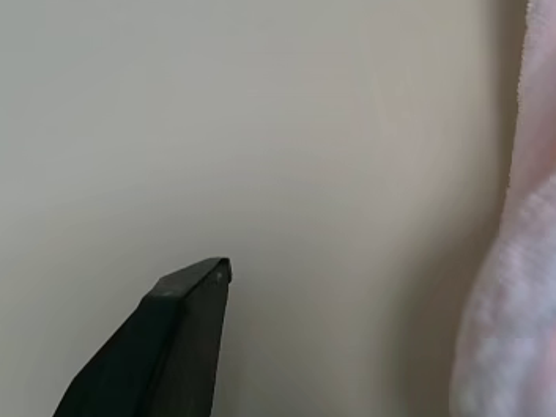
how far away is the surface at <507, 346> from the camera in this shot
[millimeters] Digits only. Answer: 130
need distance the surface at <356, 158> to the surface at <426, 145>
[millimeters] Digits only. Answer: 22
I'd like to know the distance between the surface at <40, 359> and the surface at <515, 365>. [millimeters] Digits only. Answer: 115
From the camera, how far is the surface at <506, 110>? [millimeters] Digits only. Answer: 190
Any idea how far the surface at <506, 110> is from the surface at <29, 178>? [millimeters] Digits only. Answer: 143
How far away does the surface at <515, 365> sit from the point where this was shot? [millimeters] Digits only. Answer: 130
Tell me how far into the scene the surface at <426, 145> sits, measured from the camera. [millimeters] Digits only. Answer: 185
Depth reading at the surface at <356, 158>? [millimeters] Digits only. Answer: 184
